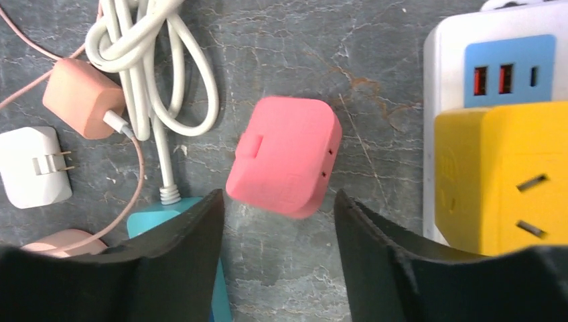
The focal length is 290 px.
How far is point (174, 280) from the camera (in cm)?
8.0
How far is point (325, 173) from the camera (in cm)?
15.7
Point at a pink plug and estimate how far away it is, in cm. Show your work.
Position in the image: (291, 139)
Edges: (269, 210), (302, 98)
Size in the image = √((302 - 269)² + (210 - 98)²) = 117 px
True size ≈ 6.4 cm
Distance = focal length · true size / size in the image = 290 · 6.4 / 117 = 15.9 cm
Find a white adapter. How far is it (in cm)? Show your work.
Position in the image: (32, 161)
Edges: (25, 127), (44, 204)
Size in the image = √((44 - 25)² + (204 - 127)²) = 79 px
True size ≈ 6.3 cm
Distance = focal length · true size / size in the image = 290 · 6.3 / 79 = 23.1 cm
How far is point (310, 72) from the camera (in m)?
0.180
